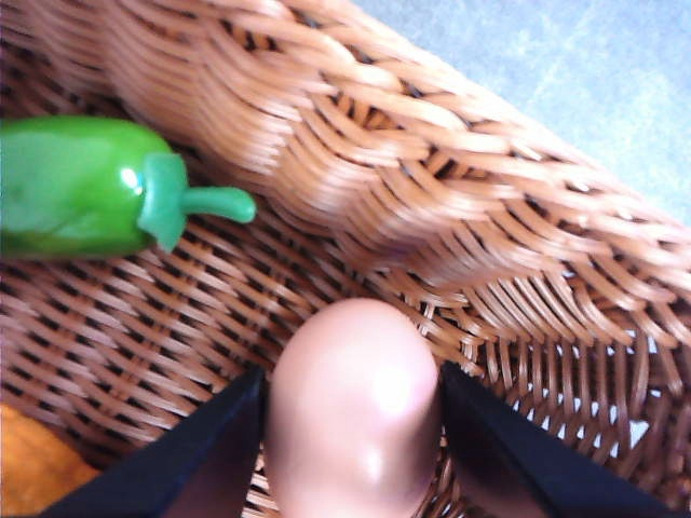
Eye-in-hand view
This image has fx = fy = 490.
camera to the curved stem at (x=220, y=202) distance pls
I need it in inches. roughly 4.1 in
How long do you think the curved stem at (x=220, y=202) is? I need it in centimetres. roughly 1.6 cm
